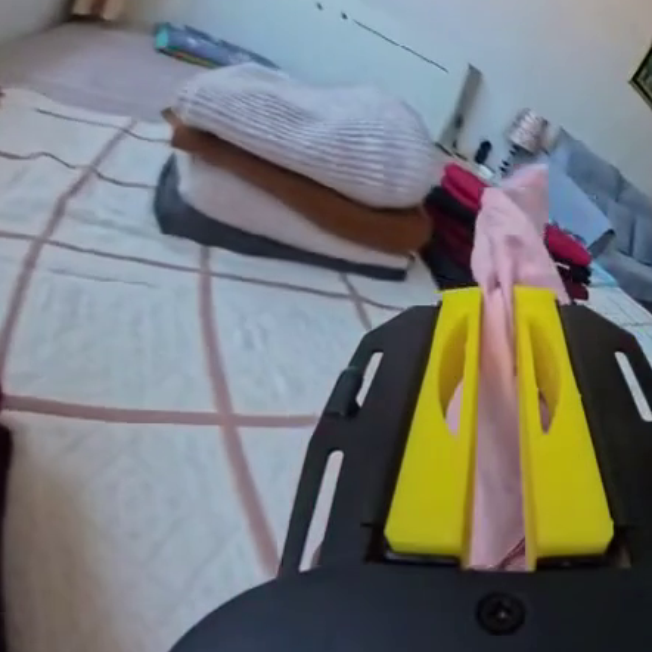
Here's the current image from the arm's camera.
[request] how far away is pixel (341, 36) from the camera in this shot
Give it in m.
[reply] Approximately 2.32 metres.
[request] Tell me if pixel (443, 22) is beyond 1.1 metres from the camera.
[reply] yes
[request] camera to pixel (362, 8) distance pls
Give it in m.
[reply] Looks like 2.23 metres.
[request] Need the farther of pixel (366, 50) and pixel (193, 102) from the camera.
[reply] Pixel (366, 50) is further.
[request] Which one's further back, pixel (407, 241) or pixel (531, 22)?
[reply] I think pixel (531, 22).
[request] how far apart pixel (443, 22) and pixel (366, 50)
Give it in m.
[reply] Roughly 0.60 metres.
